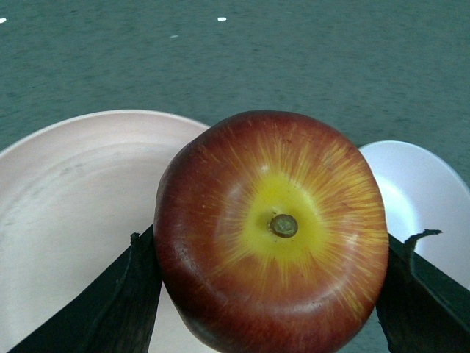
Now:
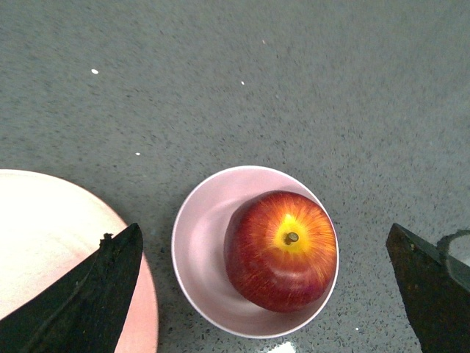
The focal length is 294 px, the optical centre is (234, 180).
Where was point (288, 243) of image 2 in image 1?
moved
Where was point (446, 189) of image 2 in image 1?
out of view
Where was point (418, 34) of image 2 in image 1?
out of view
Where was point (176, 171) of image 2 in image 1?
hidden
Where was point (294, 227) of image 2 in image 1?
moved
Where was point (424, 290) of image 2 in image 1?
on the gripper
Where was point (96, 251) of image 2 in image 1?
on the gripper
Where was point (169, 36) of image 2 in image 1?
out of view
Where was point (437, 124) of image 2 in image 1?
out of view
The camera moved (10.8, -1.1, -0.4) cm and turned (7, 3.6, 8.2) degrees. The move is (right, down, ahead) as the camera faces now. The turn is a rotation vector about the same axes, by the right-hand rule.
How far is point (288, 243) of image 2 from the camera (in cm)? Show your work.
Same point in image 1: it moved, so can't triangulate
Depth by eye ≈ 18.3 cm
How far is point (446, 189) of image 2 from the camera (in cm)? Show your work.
Same point in image 1: out of view, so can't triangulate
Depth by eye ≈ 32.5 cm
